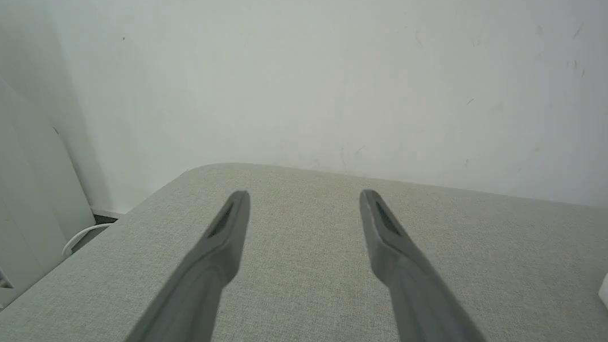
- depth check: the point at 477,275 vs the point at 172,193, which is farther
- The point at 172,193.
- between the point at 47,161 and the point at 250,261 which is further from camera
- The point at 47,161.
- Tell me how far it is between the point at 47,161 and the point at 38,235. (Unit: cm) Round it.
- 21 cm.
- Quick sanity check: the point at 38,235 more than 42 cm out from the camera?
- Yep.
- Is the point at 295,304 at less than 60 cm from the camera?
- Yep.
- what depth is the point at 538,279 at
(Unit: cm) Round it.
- 26 cm.
